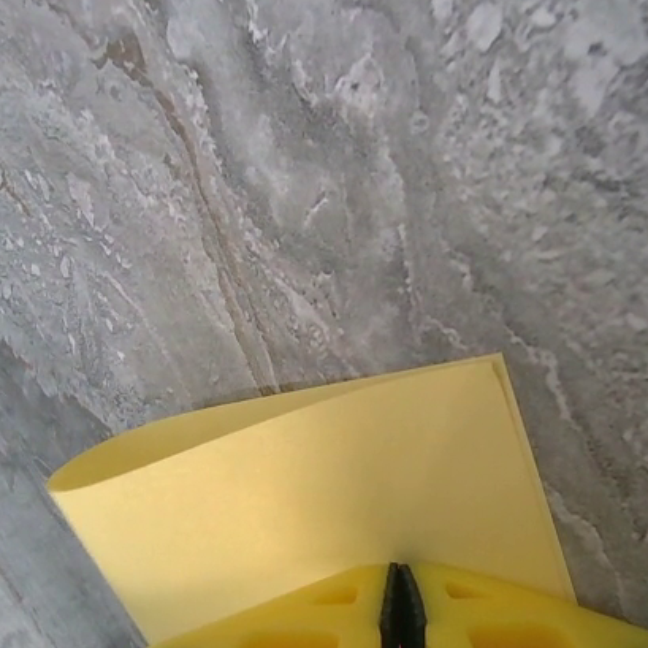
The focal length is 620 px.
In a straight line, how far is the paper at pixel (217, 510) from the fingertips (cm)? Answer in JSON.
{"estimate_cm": 3.6}

